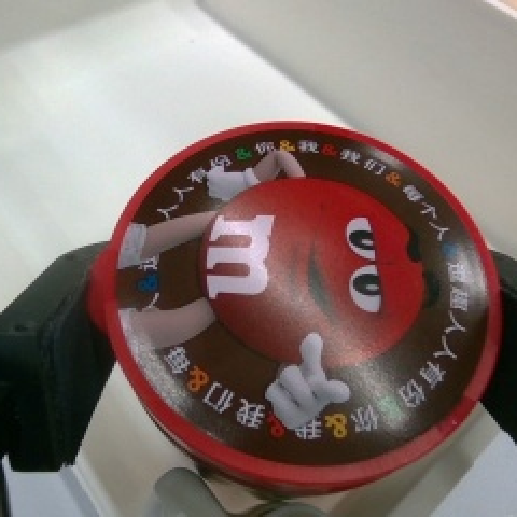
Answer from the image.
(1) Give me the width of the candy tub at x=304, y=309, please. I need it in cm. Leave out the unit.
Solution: 6.4
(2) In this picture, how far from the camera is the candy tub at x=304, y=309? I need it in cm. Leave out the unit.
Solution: 7.3
